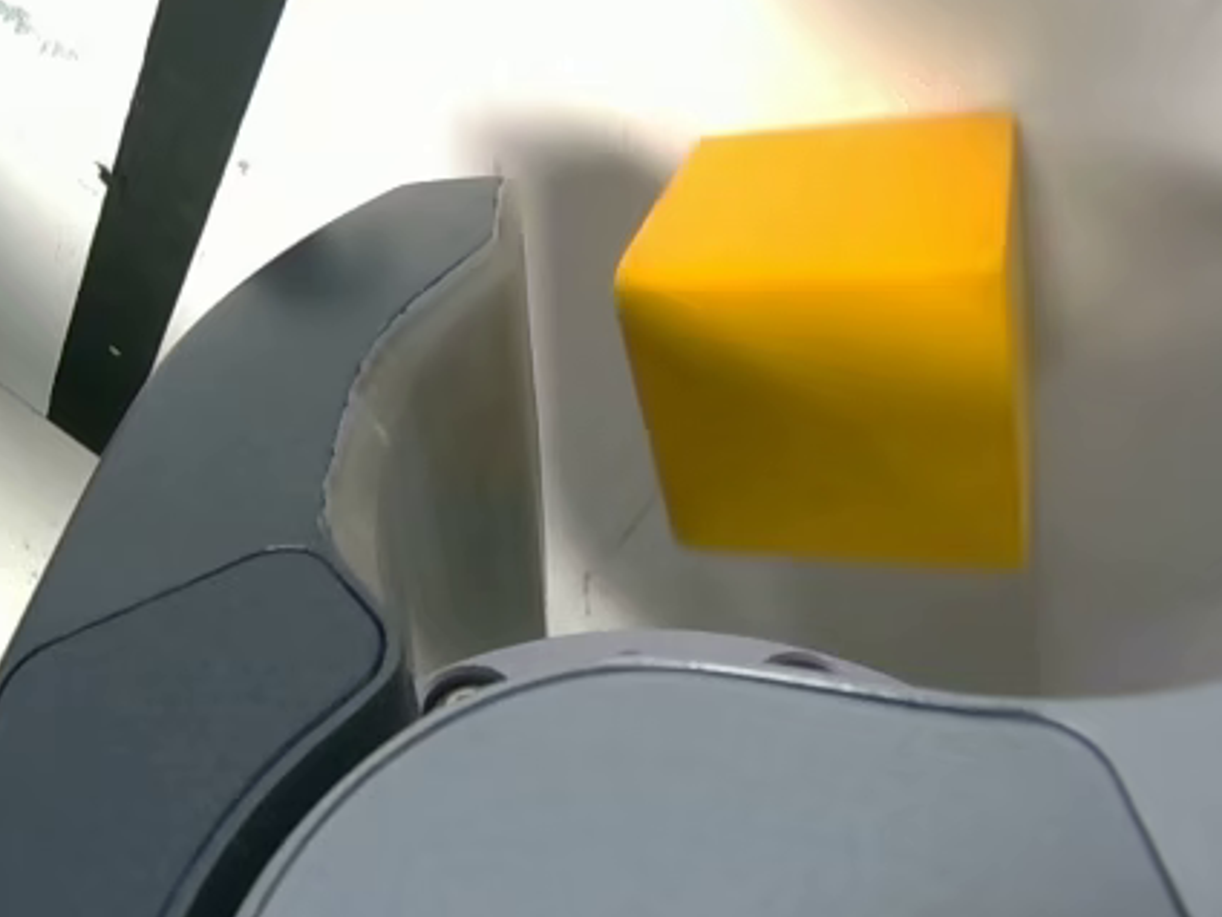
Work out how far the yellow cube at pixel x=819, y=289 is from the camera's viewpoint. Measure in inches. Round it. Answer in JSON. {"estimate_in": 4}
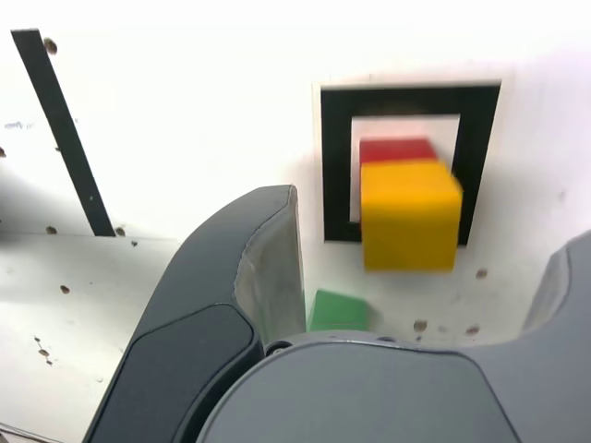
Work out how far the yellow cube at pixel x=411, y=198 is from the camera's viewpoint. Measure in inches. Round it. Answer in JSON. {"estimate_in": 6}
